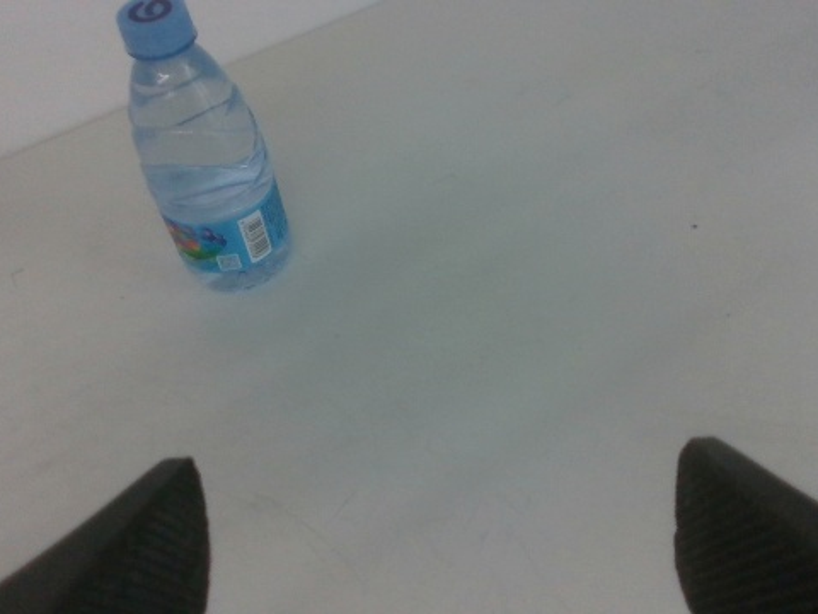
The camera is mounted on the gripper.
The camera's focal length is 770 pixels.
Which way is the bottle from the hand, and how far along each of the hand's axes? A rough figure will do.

You'd move 11 cm to the left, 0 cm up and 29 cm forward.

